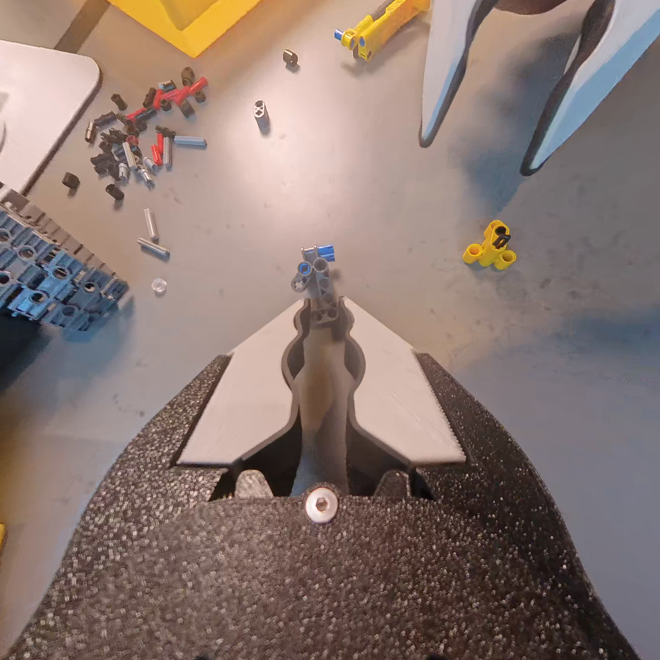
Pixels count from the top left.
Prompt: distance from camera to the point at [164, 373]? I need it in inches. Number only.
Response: 6.3

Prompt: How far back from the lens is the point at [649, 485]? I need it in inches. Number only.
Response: 4.6

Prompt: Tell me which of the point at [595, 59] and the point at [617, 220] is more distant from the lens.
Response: point at [617, 220]

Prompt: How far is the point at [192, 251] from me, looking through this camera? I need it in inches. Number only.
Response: 7.0

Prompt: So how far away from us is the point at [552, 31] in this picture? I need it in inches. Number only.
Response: 7.1

